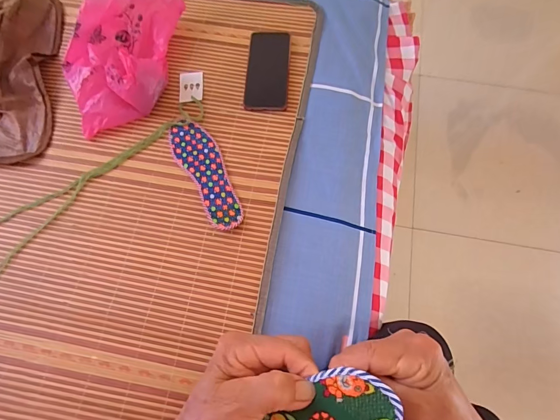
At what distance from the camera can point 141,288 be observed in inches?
19.72

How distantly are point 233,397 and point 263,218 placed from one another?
1.063ft

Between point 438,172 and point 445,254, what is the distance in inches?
10.80

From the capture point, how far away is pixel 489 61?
53.19 inches

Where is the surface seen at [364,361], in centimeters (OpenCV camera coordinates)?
(5.8, 10.4, 23.2)

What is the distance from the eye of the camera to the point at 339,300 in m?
0.51

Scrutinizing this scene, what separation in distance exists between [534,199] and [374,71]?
0.80 metres

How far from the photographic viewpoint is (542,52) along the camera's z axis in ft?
4.46

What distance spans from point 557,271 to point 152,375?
110.5 centimetres

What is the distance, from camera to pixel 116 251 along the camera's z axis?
0.52 meters

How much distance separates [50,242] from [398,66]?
68.1 cm

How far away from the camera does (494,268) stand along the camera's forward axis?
3.234 ft

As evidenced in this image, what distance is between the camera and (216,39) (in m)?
0.64

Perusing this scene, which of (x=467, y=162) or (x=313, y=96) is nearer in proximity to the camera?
(x=313, y=96)

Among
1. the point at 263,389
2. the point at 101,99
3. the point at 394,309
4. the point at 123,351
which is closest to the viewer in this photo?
the point at 263,389

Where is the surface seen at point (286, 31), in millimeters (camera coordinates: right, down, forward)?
(12, -337, 634)

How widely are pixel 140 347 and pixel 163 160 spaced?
292mm

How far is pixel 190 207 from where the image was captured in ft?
1.74

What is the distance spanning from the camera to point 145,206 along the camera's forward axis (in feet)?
1.76

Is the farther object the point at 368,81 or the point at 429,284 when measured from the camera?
the point at 429,284

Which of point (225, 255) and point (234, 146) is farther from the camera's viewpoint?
point (234, 146)

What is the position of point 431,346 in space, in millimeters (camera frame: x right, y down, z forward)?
(104, 94, 232)

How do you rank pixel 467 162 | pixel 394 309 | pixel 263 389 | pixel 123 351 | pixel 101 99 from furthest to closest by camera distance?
pixel 467 162, pixel 394 309, pixel 101 99, pixel 123 351, pixel 263 389
